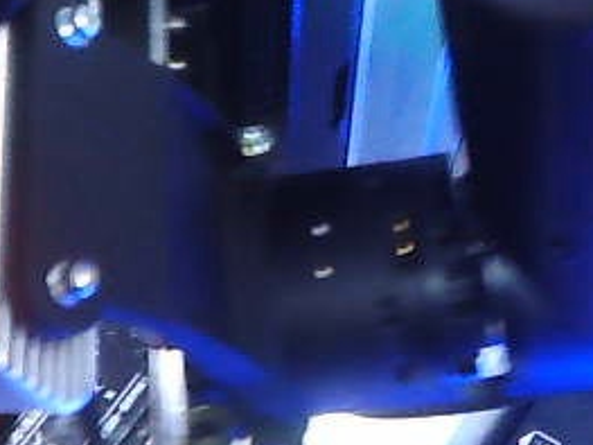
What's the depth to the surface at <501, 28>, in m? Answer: 0.163
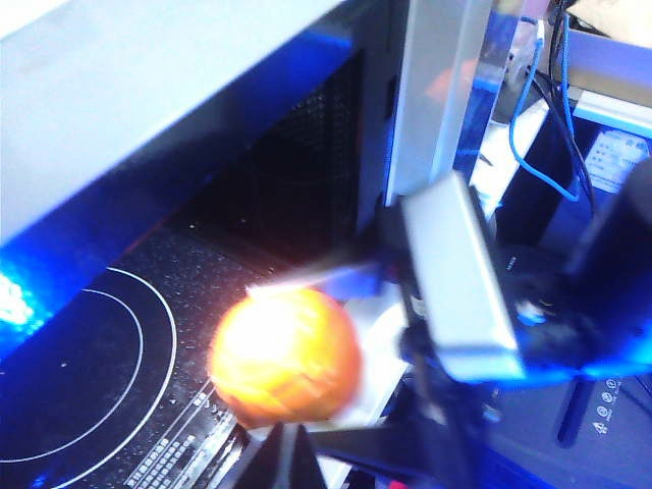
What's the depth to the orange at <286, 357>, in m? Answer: 0.200
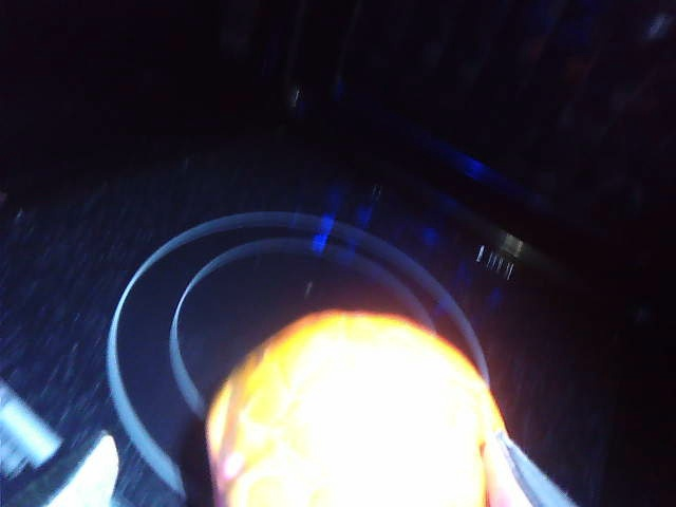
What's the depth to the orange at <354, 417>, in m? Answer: 0.100
